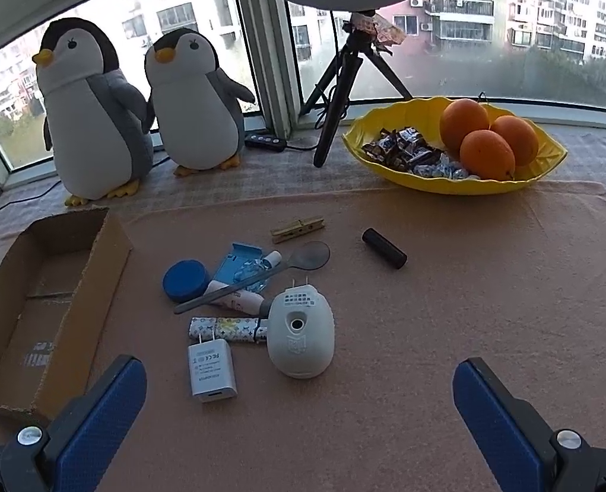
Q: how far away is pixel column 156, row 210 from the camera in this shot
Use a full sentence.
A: Relative to the camera, pixel column 156, row 210 sits at a depth of 18.9 inches.
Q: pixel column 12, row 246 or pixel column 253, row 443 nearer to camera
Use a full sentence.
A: Pixel column 12, row 246 and pixel column 253, row 443 differ in depth, and the closer of them is pixel column 253, row 443.
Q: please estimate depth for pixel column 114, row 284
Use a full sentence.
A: Relative to the camera, pixel column 114, row 284 sits at a depth of 14.9 inches.
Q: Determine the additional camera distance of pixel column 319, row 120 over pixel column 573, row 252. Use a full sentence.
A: The additional distance from the camera to pixel column 319, row 120, beyond pixel column 573, row 252, is 9.3 inches.
